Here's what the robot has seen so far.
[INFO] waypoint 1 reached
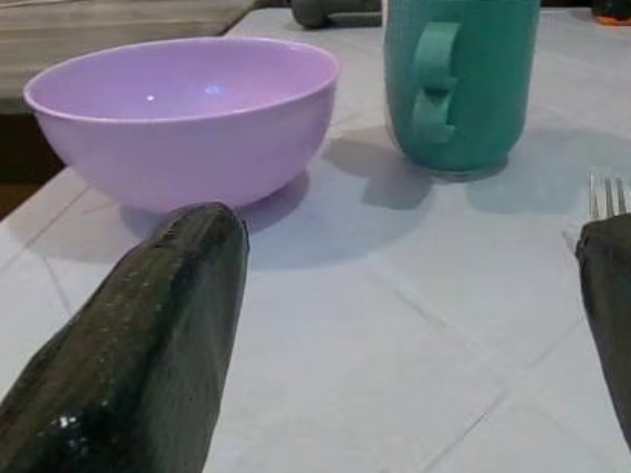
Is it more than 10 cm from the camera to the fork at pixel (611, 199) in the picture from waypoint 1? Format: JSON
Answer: {"answer": true}
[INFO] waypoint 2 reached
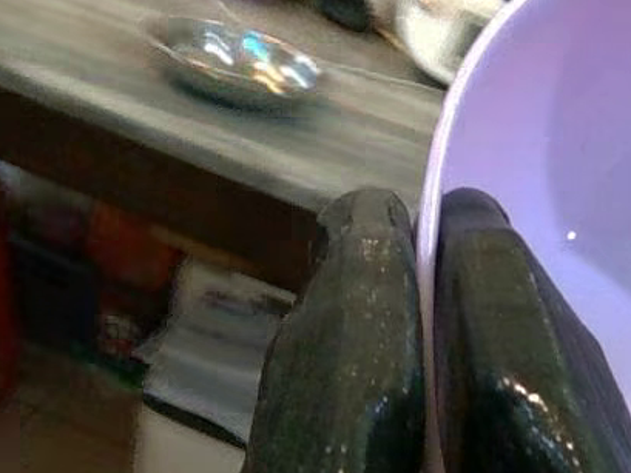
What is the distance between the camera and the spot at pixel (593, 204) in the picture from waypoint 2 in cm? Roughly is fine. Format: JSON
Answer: {"answer_cm": 13}
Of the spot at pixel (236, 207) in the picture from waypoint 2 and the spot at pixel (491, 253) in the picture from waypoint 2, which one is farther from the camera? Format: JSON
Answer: {"answer": "spot at pixel (236, 207) in the picture from waypoint 2"}
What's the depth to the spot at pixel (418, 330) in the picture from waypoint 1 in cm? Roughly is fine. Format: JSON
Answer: {"answer_cm": 23}
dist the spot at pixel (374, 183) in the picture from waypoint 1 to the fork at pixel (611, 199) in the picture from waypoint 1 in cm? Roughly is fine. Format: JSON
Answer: {"answer_cm": 12}
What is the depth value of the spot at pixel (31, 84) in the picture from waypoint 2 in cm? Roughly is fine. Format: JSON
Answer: {"answer_cm": 43}
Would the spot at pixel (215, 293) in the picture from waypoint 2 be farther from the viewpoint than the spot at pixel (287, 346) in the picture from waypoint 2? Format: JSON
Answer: {"answer": true}
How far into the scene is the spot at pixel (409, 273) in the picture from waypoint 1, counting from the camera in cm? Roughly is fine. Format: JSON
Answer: {"answer_cm": 26}
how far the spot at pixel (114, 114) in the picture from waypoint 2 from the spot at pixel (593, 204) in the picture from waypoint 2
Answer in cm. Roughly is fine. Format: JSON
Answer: {"answer_cm": 36}
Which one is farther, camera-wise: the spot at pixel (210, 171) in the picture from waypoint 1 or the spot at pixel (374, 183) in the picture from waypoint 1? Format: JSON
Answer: {"answer": "spot at pixel (374, 183) in the picture from waypoint 1"}
